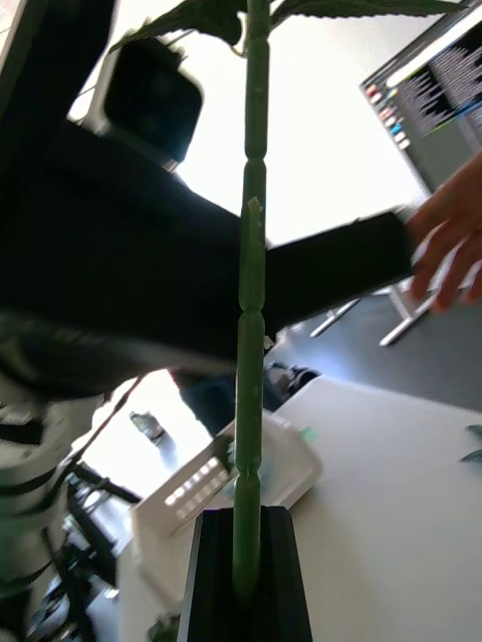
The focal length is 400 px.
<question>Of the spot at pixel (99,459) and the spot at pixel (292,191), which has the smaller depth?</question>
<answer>spot at pixel (292,191)</answer>
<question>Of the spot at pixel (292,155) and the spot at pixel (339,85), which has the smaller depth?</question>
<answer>spot at pixel (339,85)</answer>
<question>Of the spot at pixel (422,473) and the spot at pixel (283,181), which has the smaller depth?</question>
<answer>spot at pixel (422,473)</answer>
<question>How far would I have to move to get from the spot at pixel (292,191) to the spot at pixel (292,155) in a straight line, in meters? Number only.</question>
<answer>0.36</answer>
